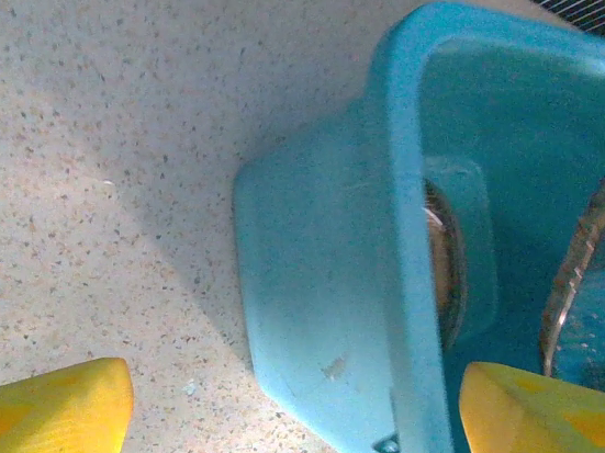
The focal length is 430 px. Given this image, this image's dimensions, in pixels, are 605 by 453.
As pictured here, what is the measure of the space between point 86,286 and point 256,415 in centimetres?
14.7

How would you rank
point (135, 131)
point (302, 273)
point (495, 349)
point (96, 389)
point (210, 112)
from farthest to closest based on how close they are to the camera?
point (495, 349), point (210, 112), point (135, 131), point (302, 273), point (96, 389)

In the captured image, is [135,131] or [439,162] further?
[439,162]

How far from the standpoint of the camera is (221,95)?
0.303 meters

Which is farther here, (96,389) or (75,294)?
(75,294)

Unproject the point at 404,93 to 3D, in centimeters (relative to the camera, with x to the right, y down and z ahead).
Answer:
(3.3, -4.4, 14.1)

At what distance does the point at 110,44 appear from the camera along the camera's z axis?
0.265 metres

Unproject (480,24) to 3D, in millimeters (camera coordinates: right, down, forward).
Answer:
(68, -78, 166)

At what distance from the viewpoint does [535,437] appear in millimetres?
67

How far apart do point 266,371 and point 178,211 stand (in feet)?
0.392

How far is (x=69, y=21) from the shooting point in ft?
0.828

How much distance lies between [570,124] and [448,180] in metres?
0.112

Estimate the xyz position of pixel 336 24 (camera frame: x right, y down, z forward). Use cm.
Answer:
(2.9, -17.2, 36.4)

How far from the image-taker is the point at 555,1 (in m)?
0.540

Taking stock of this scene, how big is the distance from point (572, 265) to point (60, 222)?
25.4 centimetres

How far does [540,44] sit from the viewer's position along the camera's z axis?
189 mm

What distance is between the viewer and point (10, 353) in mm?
227

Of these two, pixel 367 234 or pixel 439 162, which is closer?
pixel 367 234

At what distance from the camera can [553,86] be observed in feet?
0.801

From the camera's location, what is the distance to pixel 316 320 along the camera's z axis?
209mm

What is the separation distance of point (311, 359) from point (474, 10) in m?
0.172

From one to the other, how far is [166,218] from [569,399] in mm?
247

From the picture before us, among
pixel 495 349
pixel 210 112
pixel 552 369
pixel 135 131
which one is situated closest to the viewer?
pixel 552 369
